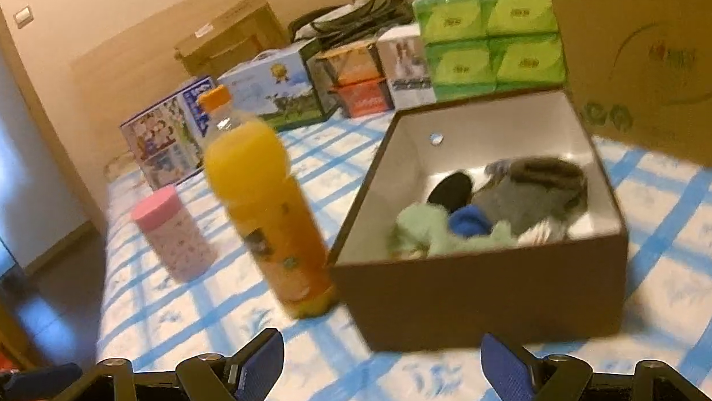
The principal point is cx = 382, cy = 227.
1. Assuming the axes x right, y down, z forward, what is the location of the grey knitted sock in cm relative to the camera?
(15.8, -4.2, 43.8)
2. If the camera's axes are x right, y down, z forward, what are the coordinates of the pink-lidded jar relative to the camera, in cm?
(-32.0, 0.2, 59.9)
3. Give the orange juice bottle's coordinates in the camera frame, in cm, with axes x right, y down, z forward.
(-11.5, -2.7, 41.6)
